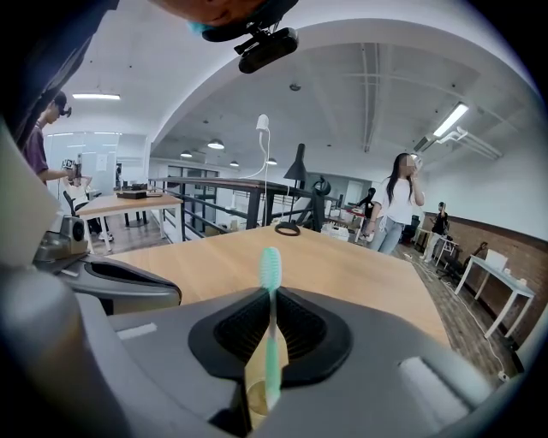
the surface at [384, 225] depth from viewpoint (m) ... 0.99
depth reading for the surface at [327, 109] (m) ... 2.66
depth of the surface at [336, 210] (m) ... 1.73
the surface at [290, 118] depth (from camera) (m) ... 3.30
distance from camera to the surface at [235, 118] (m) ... 3.32
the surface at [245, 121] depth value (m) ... 3.47
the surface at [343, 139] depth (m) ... 4.01
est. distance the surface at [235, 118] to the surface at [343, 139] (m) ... 3.88
